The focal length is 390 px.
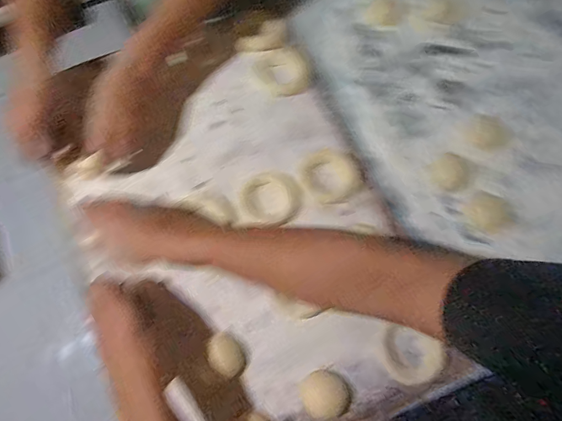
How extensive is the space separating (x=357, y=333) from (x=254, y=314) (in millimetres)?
134

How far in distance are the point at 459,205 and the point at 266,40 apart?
384mm

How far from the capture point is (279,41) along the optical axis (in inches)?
24.38

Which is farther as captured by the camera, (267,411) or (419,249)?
(419,249)

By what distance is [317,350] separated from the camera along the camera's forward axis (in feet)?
1.727

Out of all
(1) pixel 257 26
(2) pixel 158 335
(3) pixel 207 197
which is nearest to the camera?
(2) pixel 158 335

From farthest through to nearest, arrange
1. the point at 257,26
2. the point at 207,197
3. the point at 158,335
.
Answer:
1. the point at 257,26
2. the point at 207,197
3. the point at 158,335

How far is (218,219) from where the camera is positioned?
0.527 m

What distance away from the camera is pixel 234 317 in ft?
1.692

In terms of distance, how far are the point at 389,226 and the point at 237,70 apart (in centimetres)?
31.5

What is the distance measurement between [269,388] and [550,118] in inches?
23.04

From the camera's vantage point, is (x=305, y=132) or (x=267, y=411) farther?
(x=305, y=132)

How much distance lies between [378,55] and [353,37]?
0.051 m

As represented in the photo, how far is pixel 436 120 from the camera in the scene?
62.7cm

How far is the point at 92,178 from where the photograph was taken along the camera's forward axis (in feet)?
1.719

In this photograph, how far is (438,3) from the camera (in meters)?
0.683

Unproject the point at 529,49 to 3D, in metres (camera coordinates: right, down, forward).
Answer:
(0.405, -0.266, 0.678)

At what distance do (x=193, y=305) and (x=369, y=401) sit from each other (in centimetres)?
24.5

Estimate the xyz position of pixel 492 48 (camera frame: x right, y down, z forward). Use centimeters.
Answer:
(34.6, -26.9, 67.4)

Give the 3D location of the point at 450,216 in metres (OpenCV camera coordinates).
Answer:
(0.236, 0.007, 0.587)

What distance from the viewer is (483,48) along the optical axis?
2.211ft

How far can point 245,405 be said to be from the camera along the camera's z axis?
483 mm

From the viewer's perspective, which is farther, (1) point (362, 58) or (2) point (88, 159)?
(1) point (362, 58)
